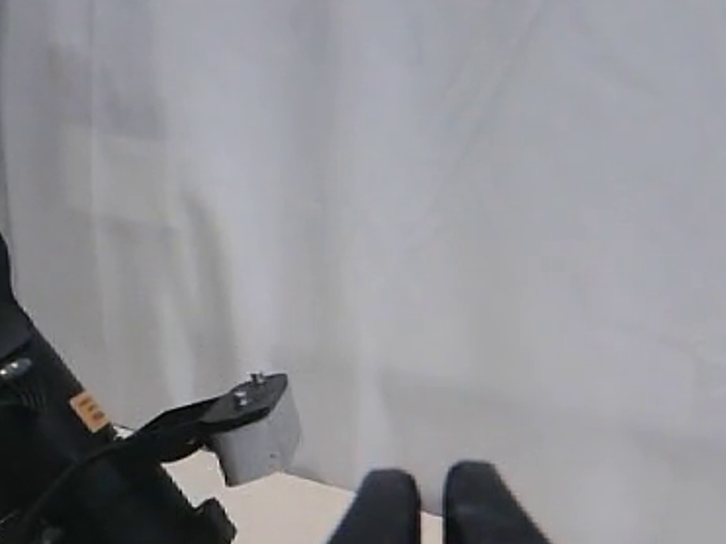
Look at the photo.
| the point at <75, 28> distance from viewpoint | 86.2 cm. |
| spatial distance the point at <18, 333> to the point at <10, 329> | 0.3 cm. |
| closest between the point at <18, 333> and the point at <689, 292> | The point at <18, 333>. |
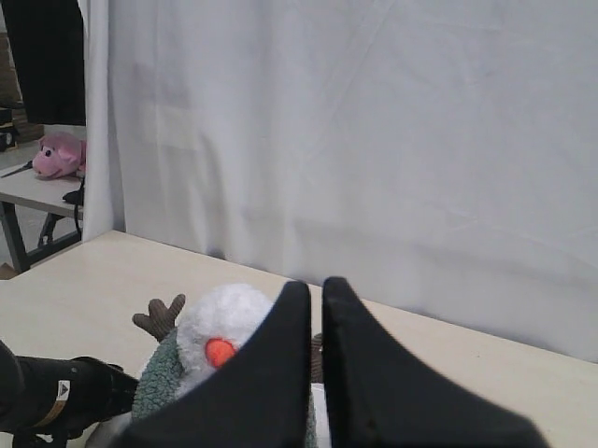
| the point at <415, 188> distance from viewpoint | 70.7 cm. |
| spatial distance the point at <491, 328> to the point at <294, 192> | 38.2 cm. |
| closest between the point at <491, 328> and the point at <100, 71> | The point at <491, 328>. |
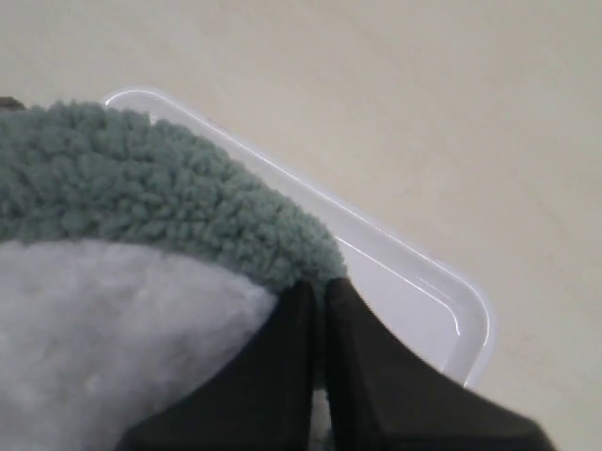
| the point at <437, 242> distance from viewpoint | 26.9 cm. |
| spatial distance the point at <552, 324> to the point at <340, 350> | 22.2 cm. |
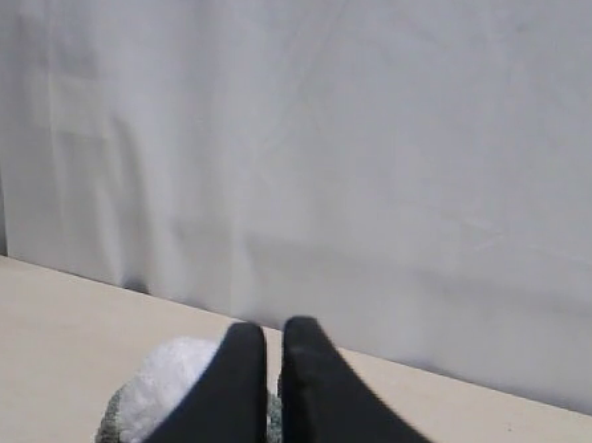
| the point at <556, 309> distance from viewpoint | 70.2 cm. |
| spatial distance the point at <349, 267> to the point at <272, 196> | 12.4 cm. |
